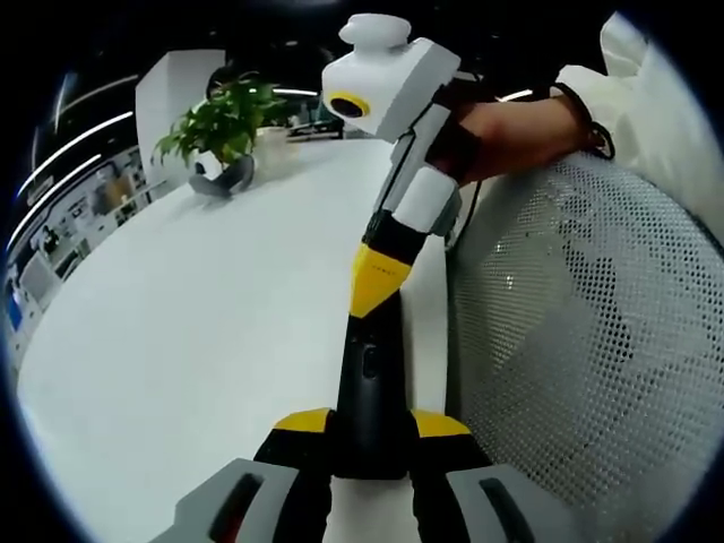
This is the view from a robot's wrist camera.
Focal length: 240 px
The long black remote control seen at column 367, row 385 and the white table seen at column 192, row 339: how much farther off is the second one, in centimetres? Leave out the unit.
4.5
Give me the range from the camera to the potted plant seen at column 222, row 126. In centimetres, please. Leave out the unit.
38.3
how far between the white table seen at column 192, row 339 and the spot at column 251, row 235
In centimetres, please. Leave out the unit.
18.0
